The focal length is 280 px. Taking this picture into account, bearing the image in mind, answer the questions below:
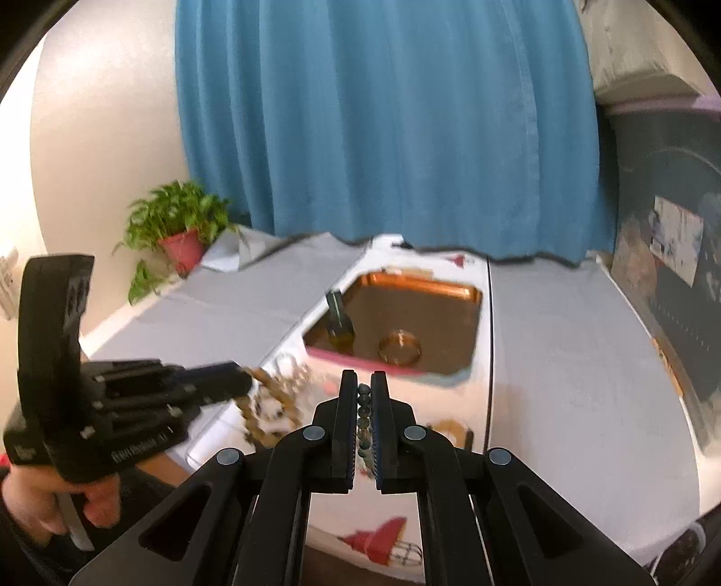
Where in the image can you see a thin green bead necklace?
(363, 424)

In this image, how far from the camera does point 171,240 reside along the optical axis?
2.183ft

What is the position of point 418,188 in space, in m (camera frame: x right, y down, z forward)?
(0.133, -0.268, 0.591)

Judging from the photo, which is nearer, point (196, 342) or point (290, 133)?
point (196, 342)

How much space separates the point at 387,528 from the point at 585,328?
43.6cm

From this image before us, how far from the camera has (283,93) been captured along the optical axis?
58.6cm

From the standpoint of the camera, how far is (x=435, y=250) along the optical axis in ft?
2.33

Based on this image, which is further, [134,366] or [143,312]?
[143,312]

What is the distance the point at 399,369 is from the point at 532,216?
46.0 cm

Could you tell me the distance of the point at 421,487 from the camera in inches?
2.50

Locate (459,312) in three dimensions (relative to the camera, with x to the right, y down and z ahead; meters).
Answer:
(0.172, 0.013, 0.465)

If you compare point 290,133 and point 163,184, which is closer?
point 290,133

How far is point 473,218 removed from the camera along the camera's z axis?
1.916ft

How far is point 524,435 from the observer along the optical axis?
0.24 m

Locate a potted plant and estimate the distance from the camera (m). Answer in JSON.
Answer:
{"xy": [178, 235], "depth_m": 0.681}

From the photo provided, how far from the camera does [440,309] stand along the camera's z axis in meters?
0.48

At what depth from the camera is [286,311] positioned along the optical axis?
524 mm

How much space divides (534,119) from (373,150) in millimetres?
414

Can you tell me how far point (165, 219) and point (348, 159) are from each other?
22.31 inches
